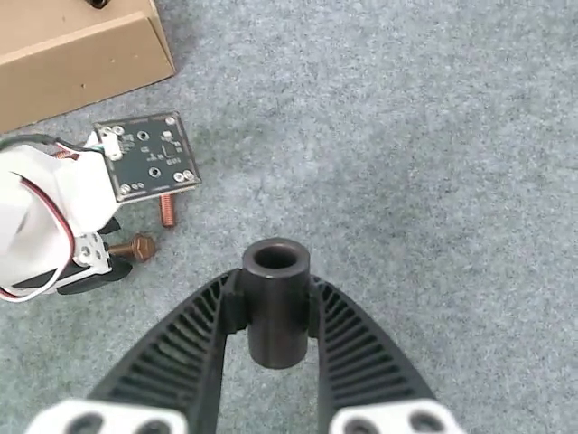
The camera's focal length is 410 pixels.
What depth does the camera see the black sleeve at x=274, y=327 at? Measure in inches. Approximately 4.9 inches
Give the depth of pixel x=366, y=14 relative to the camera. Measure in inches. Approximately 14.0 inches
Guess how far pixel x=63, y=199 is from the lens. Measure in inches. Approximately 7.6 inches
What's the depth to pixel x=489, y=359? Measure in inches. Approximately 11.0 inches
